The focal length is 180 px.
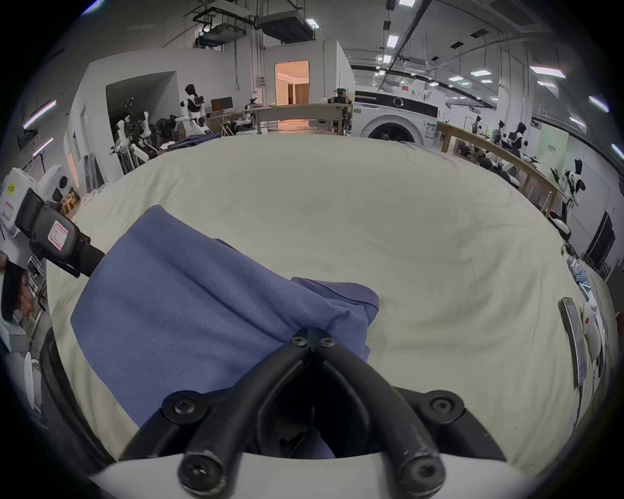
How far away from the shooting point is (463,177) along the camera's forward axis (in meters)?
0.392

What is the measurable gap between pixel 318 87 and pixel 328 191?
6.320m

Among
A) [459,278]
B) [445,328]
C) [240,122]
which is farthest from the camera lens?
[240,122]

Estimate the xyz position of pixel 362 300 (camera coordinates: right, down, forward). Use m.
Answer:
(0.042, 0.041, 0.144)

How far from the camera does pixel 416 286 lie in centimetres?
15.2

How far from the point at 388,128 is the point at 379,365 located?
4.483 ft

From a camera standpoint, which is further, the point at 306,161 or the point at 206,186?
the point at 306,161

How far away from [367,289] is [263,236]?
0.403 ft

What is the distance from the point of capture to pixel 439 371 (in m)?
0.097

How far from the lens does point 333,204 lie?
0.249 m

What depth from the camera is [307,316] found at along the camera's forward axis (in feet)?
0.516

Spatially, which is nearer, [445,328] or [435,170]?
[445,328]

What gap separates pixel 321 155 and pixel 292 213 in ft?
0.933

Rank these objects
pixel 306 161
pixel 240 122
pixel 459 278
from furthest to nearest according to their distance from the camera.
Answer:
pixel 240 122 > pixel 306 161 > pixel 459 278

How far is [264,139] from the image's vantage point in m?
0.679

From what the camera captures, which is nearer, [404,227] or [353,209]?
[404,227]

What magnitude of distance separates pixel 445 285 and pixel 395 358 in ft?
0.306

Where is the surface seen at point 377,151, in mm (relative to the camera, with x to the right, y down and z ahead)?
(200, -299, 493)

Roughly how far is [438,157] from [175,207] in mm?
811

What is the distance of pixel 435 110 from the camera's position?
806 millimetres

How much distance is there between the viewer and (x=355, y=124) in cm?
105.1

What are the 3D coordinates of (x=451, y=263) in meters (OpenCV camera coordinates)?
(0.156, 0.016, 0.168)

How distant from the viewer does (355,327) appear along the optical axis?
152 millimetres
